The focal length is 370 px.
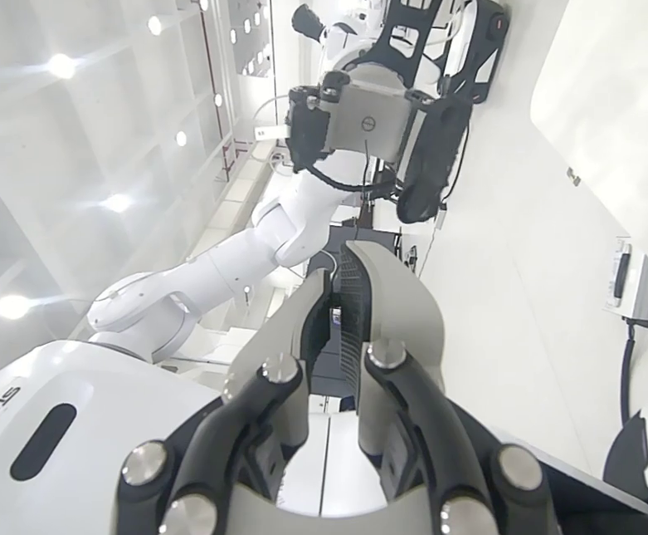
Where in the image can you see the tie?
(366, 158)

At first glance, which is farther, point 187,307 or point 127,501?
point 187,307

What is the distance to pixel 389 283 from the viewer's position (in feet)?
0.347

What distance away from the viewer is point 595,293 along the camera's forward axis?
1339mm

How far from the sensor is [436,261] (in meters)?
3.735

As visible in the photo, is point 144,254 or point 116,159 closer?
point 116,159

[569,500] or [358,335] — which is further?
[569,500]

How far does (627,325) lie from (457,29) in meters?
2.429

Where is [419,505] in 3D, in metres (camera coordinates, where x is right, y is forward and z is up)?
(0.016, 0.062, -0.040)

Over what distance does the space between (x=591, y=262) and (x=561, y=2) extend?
1454 mm

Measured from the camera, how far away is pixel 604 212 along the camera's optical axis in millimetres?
1346

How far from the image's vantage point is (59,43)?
451.9 cm

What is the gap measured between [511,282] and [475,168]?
1.199 metres

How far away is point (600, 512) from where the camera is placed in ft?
1.769

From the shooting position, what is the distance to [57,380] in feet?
1.272

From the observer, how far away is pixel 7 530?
1.002 feet

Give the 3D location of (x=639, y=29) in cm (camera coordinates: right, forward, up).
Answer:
(31.2, 35.3, 23.5)

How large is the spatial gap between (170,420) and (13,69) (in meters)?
5.562
